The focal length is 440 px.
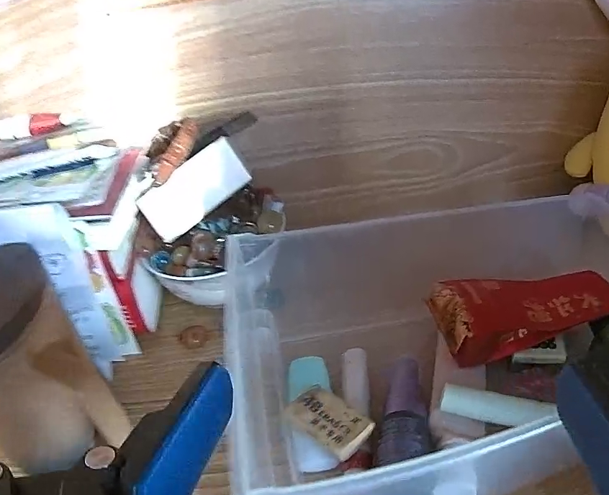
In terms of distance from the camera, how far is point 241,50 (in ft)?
0.990

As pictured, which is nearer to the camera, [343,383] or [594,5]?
[343,383]

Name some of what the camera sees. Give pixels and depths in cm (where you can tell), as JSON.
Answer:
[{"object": "purple bottle", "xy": [401, 414], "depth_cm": 20.4}, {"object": "eraser", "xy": [327, 417], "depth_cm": 20.4}, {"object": "clear plastic bin", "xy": [396, 493]}, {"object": "red packet", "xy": [529, 313], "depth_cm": 23.7}, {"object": "brown-lidded jar", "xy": [7, 349]}]

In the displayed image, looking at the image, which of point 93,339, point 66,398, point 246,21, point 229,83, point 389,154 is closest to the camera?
point 66,398

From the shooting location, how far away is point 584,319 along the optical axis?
0.732 feet

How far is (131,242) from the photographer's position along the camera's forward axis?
0.290 m

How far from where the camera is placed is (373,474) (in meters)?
0.134

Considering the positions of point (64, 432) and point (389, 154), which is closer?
point (64, 432)

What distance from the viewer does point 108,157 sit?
0.234 meters

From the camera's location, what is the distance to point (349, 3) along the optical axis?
0.290m

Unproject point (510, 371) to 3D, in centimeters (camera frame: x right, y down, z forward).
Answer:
(11.9, 7.4, 23.3)

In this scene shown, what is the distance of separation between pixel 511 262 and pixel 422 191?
119 mm

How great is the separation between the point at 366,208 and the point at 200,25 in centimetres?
20.7

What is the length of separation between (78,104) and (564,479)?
0.406 m

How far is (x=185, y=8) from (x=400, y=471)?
30.9 centimetres

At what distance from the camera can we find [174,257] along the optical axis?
0.940 feet

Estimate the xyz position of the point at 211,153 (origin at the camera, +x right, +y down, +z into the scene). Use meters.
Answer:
(-0.060, -0.058, 0.270)

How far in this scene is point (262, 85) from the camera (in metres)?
0.318
